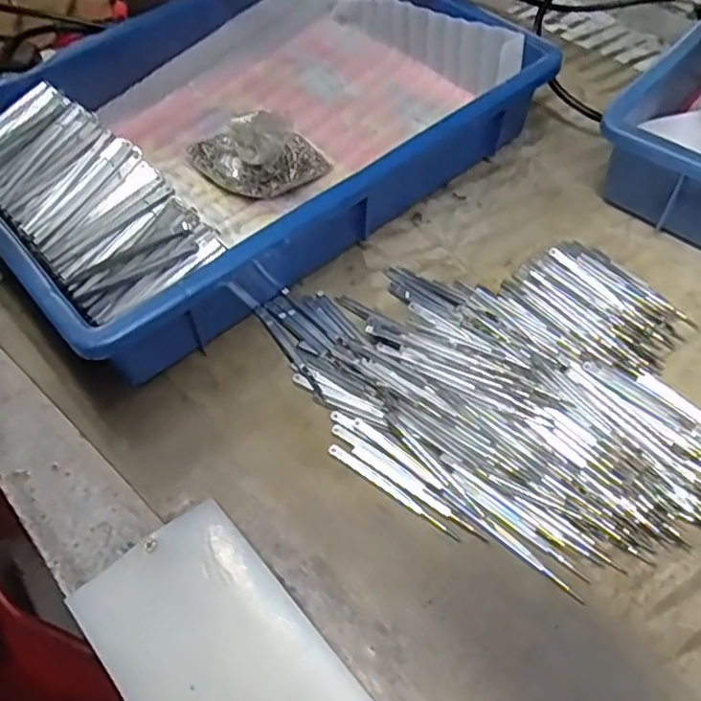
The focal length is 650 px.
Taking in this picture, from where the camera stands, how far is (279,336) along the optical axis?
45.0 centimetres

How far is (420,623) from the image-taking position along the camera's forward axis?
13.72 inches

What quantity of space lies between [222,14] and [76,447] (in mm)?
395

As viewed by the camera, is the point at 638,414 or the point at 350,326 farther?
the point at 350,326

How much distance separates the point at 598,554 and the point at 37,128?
456 mm

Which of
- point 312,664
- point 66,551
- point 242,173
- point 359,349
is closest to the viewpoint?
point 312,664

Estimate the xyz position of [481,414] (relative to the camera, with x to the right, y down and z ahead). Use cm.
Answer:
(7.9, 3.8, 39.5)

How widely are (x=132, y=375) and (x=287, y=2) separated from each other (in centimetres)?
39.8

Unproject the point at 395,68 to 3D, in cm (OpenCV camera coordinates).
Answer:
(4.2, -25.9, 60.0)

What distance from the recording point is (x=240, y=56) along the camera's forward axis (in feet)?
1.99

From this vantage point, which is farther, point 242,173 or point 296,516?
point 242,173

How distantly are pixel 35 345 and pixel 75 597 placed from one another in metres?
0.18

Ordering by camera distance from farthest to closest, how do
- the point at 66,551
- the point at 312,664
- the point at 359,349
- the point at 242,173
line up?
the point at 242,173 > the point at 359,349 > the point at 66,551 > the point at 312,664

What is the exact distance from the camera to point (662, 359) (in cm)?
43.8

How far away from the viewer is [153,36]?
1.801ft

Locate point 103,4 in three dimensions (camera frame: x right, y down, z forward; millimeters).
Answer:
(-252, -353, 667)

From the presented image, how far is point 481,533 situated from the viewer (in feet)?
1.23

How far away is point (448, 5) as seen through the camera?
0.54 metres

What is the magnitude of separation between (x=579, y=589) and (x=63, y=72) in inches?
20.17

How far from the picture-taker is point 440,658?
13.33 inches

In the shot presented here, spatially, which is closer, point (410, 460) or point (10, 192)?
point (410, 460)

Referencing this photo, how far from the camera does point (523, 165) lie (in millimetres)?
542

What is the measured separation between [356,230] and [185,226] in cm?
12.9
